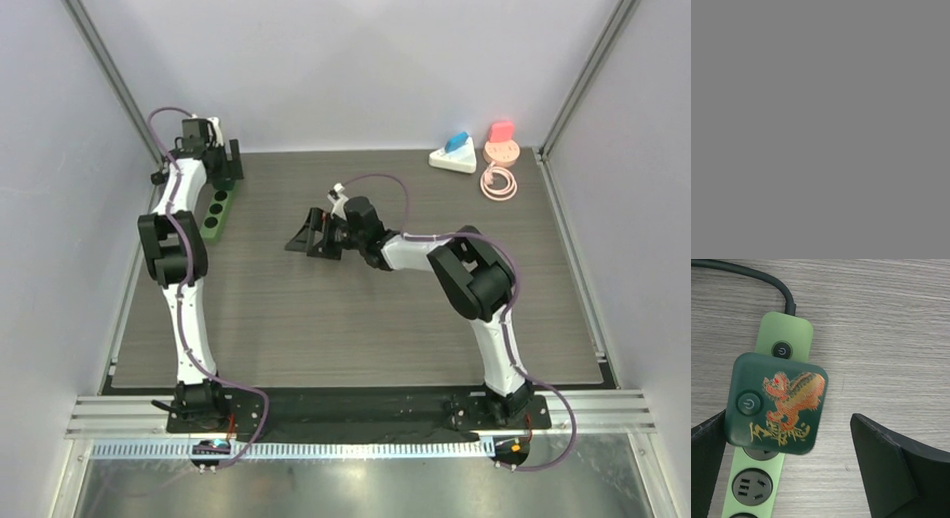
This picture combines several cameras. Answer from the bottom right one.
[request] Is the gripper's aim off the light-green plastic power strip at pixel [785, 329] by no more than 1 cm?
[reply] No
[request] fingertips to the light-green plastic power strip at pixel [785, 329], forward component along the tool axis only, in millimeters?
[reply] About 65 mm
